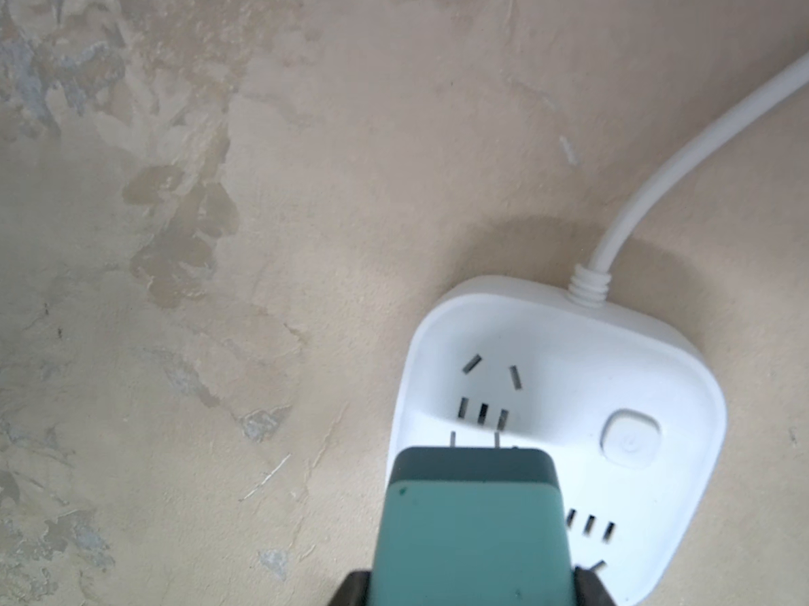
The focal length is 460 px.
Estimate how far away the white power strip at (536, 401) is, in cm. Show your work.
Real size ≈ 9.7 cm
Endpoints: (417, 331), (699, 498)
Size in pixels = sqrt((699 - 417)^2 + (498 - 331)^2) = 328 px
Depth = focal length * real size / size in pixels = 460 * 9.7 / 328 = 13.6 cm
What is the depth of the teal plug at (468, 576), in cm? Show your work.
Real size ≈ 3.8 cm
Endpoints: (371, 575), (572, 578)
Size in pixels = sqrt((572 - 371)^2 + (578 - 575)^2) = 201 px
Depth = focal length * real size / size in pixels = 460 * 3.8 / 201 = 8.7 cm
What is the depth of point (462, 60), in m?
0.141
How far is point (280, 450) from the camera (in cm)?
20.1
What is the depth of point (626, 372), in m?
0.131
